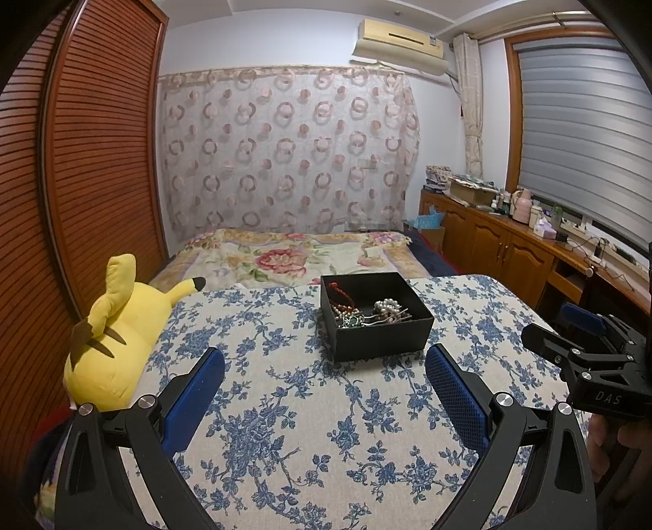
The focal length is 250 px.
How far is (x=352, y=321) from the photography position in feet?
1.113

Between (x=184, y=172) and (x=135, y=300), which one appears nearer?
(x=135, y=300)

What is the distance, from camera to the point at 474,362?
29.2 cm

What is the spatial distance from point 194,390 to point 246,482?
162mm

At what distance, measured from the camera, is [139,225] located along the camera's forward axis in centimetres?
91.0

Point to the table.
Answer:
(310,428)

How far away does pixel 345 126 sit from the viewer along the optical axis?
1.872 metres

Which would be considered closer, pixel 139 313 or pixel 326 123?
pixel 139 313

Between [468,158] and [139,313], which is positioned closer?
[139,313]

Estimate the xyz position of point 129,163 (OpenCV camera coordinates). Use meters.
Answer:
(-0.851, -0.495, 0.751)

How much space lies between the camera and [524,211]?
1284 millimetres

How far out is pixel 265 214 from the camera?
83.24 inches

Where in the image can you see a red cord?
(345,296)

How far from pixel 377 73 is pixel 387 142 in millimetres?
685

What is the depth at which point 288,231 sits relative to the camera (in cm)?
222.4

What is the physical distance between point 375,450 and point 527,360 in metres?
0.280

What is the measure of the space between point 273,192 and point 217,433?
81.43 inches

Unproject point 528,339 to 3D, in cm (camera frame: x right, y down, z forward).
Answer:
(14.5, 4.4, 13.2)

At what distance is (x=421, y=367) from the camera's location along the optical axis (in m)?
0.292
